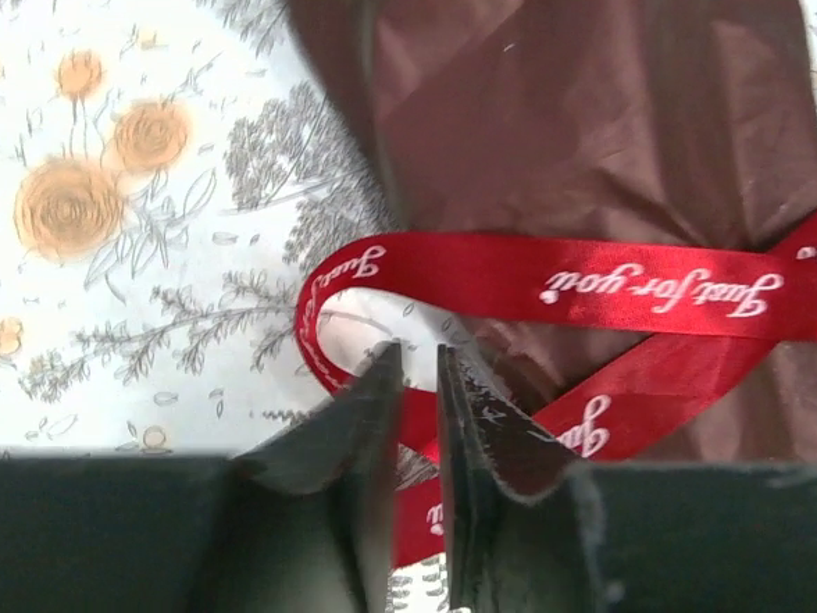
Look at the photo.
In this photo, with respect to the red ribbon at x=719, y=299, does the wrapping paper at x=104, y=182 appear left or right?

left

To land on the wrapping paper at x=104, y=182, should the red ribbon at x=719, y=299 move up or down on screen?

up

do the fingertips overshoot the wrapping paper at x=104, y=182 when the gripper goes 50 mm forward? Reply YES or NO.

NO

